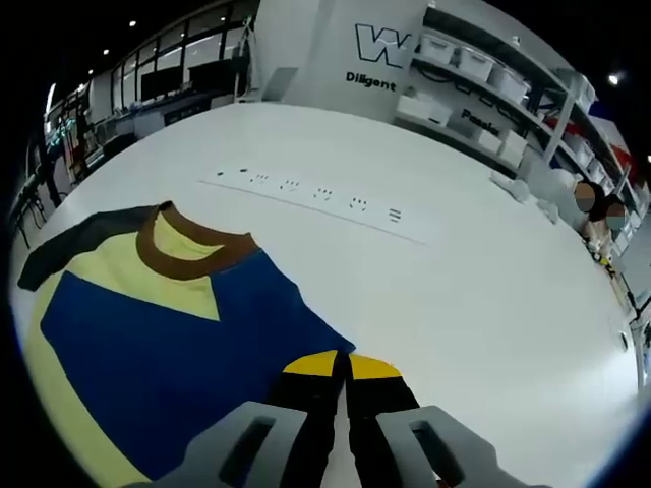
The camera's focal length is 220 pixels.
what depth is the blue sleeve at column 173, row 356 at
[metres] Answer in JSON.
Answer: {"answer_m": 0.090}
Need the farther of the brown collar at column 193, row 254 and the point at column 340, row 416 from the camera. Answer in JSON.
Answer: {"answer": "brown collar at column 193, row 254"}
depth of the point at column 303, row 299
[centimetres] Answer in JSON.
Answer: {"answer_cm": 14.9}
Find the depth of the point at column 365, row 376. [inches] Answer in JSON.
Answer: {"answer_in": 3.2}
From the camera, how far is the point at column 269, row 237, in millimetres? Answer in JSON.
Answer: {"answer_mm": 183}
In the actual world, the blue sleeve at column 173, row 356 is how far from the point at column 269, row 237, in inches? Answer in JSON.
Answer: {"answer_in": 5.0}
